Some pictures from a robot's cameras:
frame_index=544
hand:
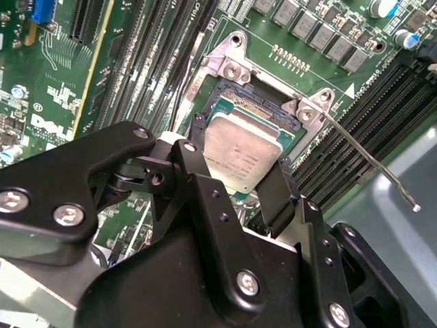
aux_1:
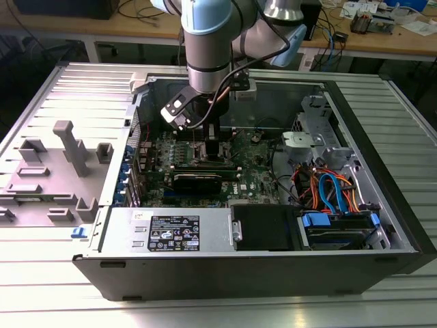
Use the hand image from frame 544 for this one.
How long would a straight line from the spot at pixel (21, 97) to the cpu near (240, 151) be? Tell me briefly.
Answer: My estimate is 12.8 centimeters.
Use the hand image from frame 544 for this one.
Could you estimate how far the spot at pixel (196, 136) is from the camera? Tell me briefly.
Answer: It's about 13.1 centimeters away.
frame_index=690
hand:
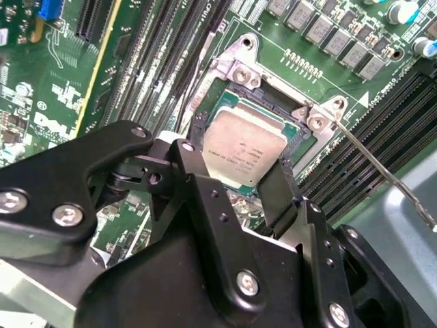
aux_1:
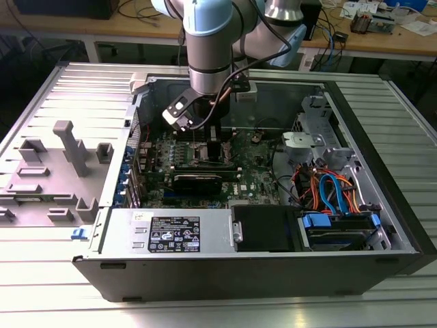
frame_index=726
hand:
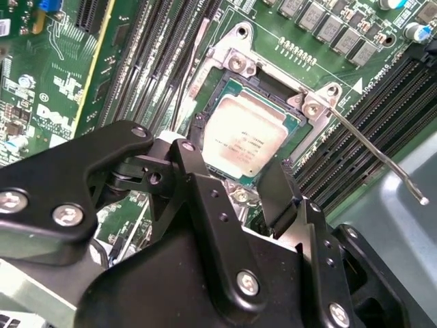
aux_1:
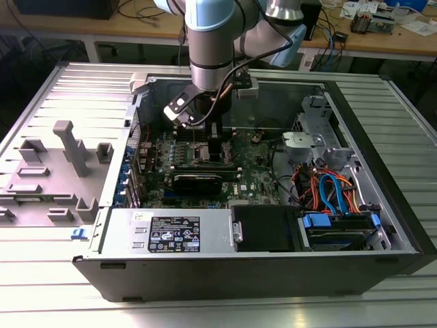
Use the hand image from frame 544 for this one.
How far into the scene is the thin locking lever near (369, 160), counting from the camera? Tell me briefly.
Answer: About 10.8 centimeters.
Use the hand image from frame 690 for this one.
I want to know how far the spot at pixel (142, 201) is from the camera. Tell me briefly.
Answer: That's 18.6 centimeters.
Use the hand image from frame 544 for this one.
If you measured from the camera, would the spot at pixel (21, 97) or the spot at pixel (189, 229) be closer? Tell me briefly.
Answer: I'd say the spot at pixel (189, 229).
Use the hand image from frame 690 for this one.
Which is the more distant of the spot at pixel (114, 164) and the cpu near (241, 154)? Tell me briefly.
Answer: The cpu near (241, 154), by depth.
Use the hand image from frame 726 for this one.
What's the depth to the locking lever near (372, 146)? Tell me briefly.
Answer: Approximately 10.6 centimeters.
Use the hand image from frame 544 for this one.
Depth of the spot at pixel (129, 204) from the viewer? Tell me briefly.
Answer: The spot at pixel (129, 204) sits about 19.5 centimeters away.
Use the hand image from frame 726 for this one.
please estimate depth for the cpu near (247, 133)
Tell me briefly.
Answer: Its depth is about 14.8 centimeters.
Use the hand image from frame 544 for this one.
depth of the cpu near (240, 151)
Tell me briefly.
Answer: Close to 14.7 centimeters.
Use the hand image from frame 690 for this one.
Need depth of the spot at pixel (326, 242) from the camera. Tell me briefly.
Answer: Estimated at 9.7 centimeters.
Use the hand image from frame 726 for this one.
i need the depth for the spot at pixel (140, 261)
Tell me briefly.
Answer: About 6.3 centimeters.
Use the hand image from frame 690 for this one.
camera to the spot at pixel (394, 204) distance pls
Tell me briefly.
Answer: I'd say 15.9 centimeters.
